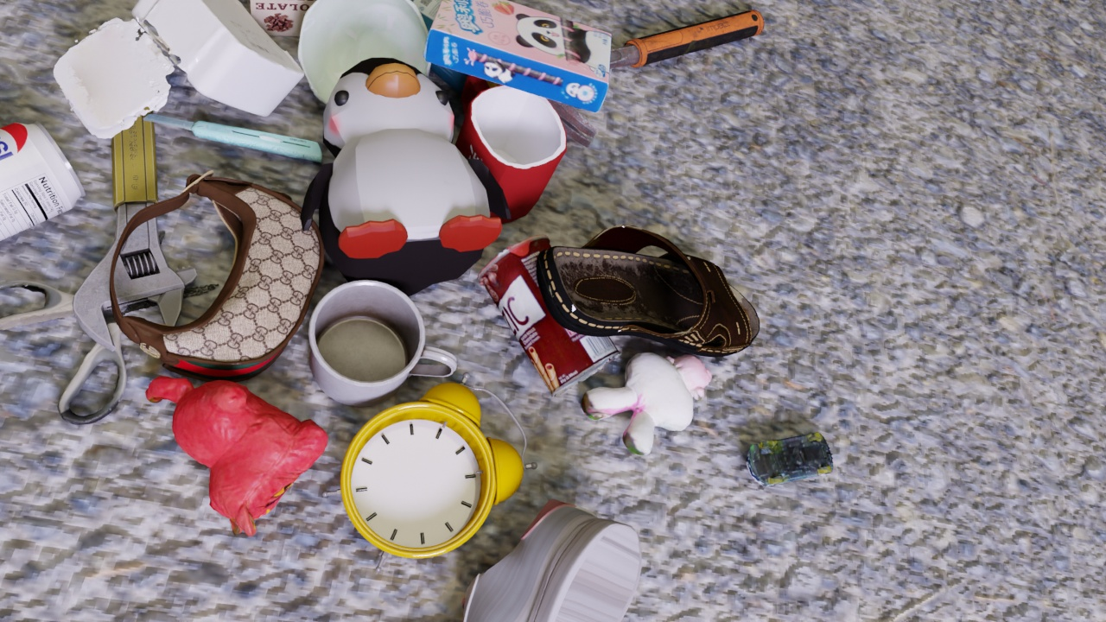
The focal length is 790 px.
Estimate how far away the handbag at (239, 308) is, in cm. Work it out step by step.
Endpoints: (108, 273), (321, 273)
Physical size ≈ 16.0 cm
Apparent size = 321 − 108 = 213 px
Depth = focal length × physical size ÷ apparent size = 790 × 16.0 ÷ 213 = 59.3 cm
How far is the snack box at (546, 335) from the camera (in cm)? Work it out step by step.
Endpoints: (506, 249), (588, 377)
Physical size ≈ 12.9 cm
Apparent size = √((588 − 506)² + (377 − 249)²) = 152 px
Depth = focal length × physical size ÷ apparent size = 790 × 12.9 ÷ 152 = 67.0 cm
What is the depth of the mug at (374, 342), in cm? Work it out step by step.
Endpoints: (309, 358), (457, 358)
Physical size ≈ 11.5 cm
Apparent size = 457 − 309 = 148 px
Depth = focal length × physical size ÷ apparent size = 790 × 11.5 ÷ 148 = 61.4 cm
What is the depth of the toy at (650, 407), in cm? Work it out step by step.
Endpoints: (622, 439), (710, 372)
Physical size ≈ 9.6 cm
Apparent size = √((710 − 622)² + (439 − 372)²) = 111 px
Depth = focal length × physical size ÷ apparent size = 790 × 9.6 ÷ 111 = 68.3 cm
